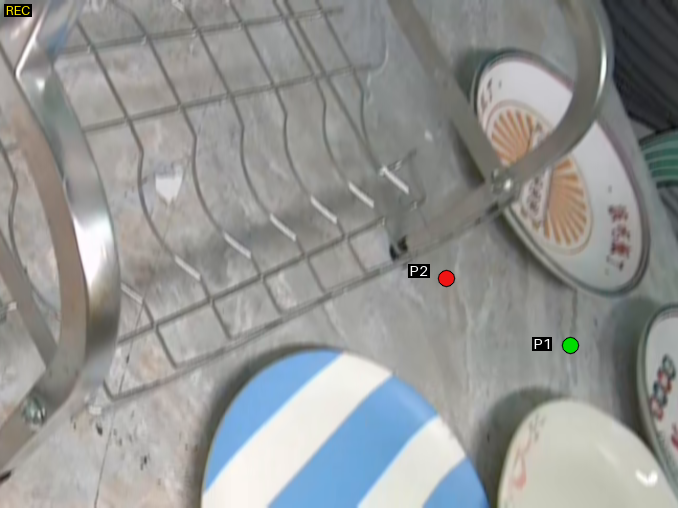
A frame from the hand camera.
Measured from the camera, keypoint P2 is 20.8 in away.
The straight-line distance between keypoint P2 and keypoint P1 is 5.1 in.
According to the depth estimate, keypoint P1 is 23.5 in from the camera.
